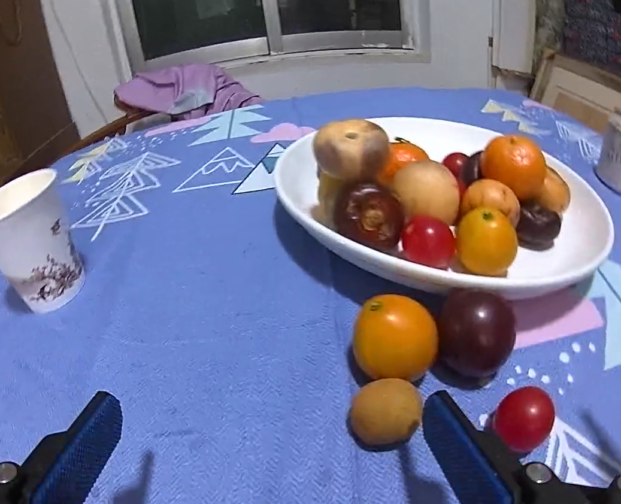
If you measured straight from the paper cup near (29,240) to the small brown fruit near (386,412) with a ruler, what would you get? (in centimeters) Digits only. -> 21.9
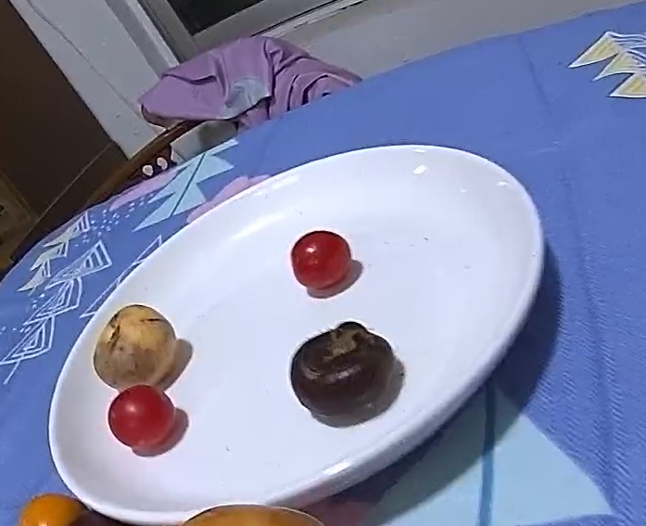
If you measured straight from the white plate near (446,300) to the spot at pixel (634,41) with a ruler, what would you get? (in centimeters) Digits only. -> 34.1
